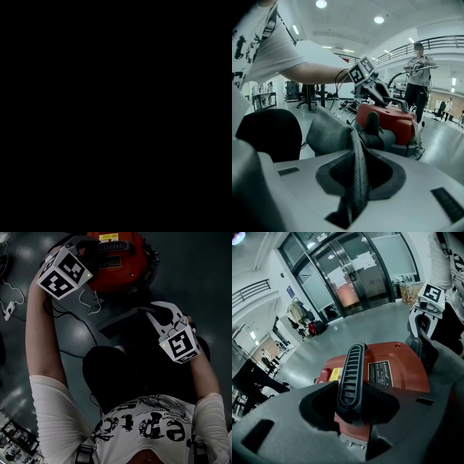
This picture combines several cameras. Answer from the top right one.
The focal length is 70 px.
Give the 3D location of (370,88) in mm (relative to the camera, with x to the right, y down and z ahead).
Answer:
(78, -98, 225)

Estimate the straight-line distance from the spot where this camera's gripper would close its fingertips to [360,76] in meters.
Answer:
0.208

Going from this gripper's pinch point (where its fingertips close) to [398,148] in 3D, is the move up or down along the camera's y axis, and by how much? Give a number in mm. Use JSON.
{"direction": "down", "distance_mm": 26}

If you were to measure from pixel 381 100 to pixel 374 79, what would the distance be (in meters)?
0.087

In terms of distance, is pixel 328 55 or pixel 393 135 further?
pixel 328 55

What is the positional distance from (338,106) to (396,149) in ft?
7.324

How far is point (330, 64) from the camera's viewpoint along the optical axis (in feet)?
11.459

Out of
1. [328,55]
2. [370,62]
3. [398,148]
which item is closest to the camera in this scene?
[398,148]

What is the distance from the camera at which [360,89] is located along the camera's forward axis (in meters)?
0.242

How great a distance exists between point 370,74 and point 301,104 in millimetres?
2392

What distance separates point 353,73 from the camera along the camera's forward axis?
0.213m

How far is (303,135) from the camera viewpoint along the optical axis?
774mm

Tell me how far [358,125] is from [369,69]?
197mm

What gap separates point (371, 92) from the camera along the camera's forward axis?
22.5 centimetres

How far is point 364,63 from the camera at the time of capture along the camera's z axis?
0.188 meters

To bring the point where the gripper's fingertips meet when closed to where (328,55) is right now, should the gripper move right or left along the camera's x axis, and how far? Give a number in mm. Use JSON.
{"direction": "left", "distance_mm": 1305}

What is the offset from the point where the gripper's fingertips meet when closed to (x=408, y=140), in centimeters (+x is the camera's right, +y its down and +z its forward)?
(13.1, 1.1, 1.8)

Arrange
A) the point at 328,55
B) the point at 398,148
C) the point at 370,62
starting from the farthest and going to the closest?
the point at 328,55
the point at 370,62
the point at 398,148

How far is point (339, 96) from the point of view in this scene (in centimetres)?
436.5

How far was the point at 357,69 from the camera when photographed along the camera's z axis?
194 millimetres

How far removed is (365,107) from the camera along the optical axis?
204 mm

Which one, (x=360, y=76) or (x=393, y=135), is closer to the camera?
(x=393, y=135)

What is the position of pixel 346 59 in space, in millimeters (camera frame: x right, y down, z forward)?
(-382, -4874, 4992)

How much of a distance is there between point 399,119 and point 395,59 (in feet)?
15.612

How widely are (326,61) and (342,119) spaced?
402.2cm

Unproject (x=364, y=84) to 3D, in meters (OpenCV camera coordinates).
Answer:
(0.055, -0.114, 0.222)

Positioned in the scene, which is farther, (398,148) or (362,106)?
(362,106)
